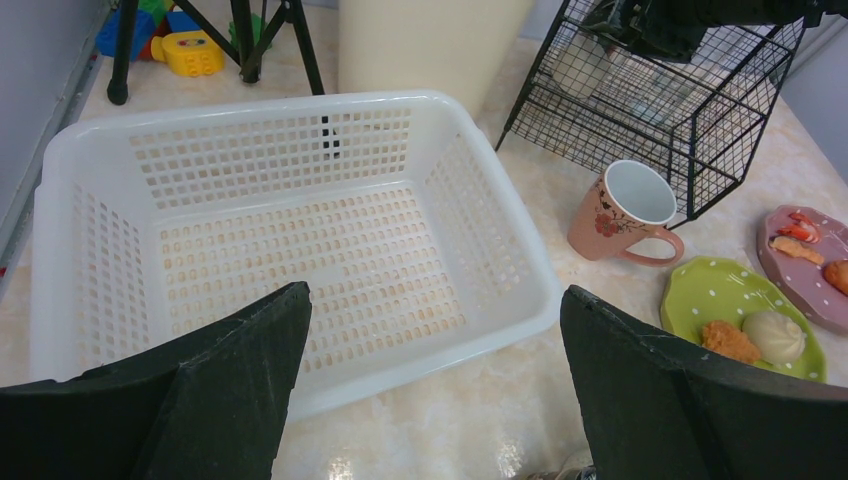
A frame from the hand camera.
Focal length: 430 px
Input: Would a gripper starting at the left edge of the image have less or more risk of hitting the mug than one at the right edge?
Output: less
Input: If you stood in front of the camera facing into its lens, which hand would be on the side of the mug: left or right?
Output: left
